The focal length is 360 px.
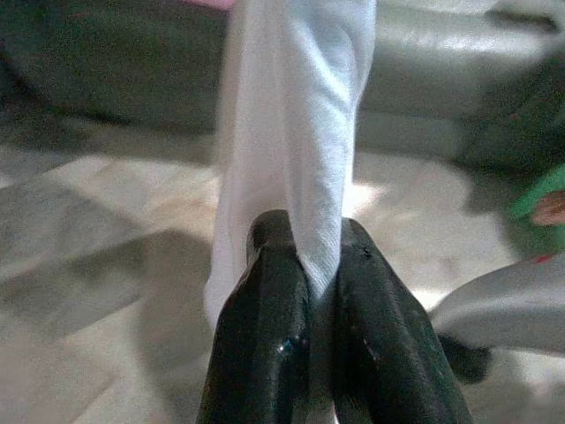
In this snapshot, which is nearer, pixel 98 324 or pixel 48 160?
pixel 98 324

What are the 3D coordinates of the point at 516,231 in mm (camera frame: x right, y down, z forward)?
(658, 56, 988)

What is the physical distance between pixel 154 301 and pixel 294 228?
757mm

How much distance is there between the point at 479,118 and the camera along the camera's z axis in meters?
0.877

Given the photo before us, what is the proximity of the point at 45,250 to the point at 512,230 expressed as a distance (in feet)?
3.892

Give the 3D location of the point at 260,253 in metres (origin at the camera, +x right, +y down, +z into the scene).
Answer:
(-0.004, 0.008, 0.065)

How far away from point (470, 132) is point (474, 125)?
0.077 feet

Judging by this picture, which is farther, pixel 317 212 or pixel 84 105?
pixel 84 105

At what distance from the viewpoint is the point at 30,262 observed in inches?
29.84

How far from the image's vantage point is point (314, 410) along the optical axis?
67 mm

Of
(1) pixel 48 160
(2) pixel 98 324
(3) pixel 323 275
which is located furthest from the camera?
(1) pixel 48 160

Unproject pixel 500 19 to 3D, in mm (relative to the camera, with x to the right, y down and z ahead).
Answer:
(506, -446, 814)

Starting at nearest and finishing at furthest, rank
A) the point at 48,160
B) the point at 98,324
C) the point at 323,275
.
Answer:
the point at 323,275 < the point at 98,324 < the point at 48,160

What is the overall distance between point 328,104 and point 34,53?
968 millimetres

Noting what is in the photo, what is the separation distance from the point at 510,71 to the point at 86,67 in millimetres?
951

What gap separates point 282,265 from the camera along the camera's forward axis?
0.062m

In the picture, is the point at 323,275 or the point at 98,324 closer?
the point at 323,275

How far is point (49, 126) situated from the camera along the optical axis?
3.002 feet

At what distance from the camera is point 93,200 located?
82.9cm

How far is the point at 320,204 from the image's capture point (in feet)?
0.214

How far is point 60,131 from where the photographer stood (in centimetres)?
91.4

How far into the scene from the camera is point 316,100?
0.063 metres

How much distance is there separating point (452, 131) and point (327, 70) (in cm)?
98.2
